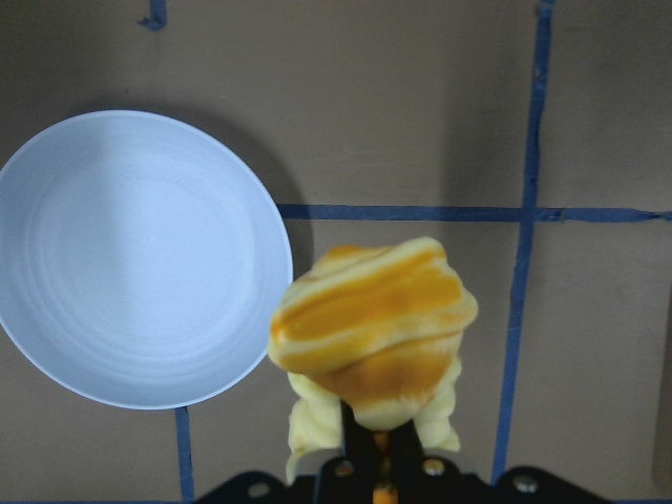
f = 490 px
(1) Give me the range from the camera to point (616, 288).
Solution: About 353 millimetres
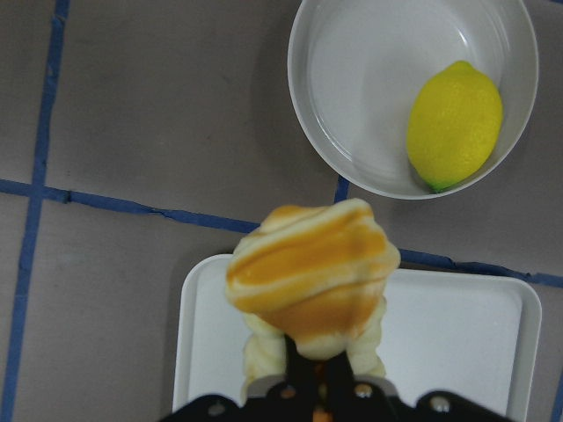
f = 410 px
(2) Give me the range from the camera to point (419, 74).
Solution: About 331 millimetres
